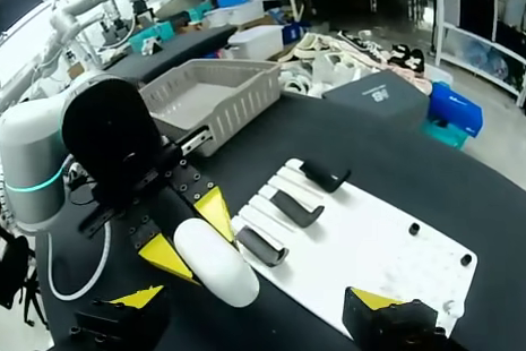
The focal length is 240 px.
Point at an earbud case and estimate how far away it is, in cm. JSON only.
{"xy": [216, 262], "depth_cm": 11.0}
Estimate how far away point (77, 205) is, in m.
0.452
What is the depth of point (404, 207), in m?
0.265
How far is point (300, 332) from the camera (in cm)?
21.6
